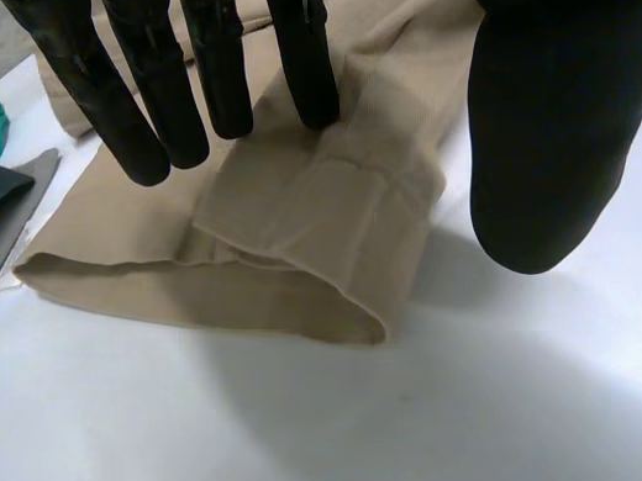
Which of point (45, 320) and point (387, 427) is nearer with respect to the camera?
point (387, 427)

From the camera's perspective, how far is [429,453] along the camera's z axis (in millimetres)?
118

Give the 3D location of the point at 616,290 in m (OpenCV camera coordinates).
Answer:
(0.076, 0.013, 0.128)

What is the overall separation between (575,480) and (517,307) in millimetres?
42

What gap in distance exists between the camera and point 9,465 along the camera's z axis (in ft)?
0.52

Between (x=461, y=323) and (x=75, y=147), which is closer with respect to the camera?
(x=461, y=323)

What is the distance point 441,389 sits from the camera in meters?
0.12

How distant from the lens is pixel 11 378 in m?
0.18

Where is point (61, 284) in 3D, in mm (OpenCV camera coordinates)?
(-111, 19, 201)

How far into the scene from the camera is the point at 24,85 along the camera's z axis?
44.7 centimetres

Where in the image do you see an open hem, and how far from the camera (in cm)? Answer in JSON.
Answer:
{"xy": [270, 294], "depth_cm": 16.1}

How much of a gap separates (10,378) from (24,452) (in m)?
0.04

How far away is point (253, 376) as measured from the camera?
0.15 m

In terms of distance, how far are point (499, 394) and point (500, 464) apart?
16 millimetres

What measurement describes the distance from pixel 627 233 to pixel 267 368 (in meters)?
0.11

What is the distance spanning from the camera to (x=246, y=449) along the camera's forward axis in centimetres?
13.3

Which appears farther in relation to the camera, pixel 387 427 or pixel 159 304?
pixel 159 304

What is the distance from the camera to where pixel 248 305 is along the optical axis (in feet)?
0.53
